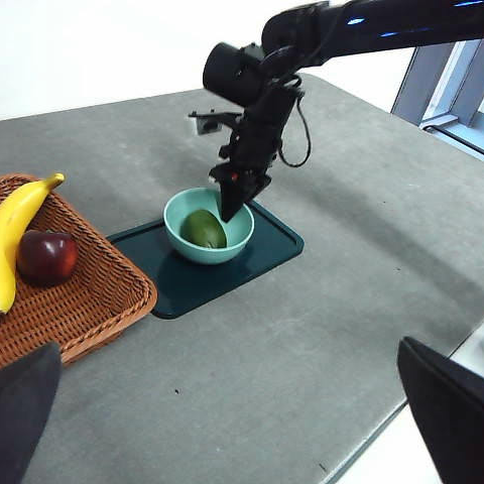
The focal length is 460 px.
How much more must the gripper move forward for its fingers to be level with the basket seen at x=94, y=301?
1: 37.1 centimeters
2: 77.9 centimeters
1

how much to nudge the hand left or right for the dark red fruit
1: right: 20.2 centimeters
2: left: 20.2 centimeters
2

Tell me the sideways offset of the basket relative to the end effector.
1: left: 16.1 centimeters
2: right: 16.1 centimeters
1

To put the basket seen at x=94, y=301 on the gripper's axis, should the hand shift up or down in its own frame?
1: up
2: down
2

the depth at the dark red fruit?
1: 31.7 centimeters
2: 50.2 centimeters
2

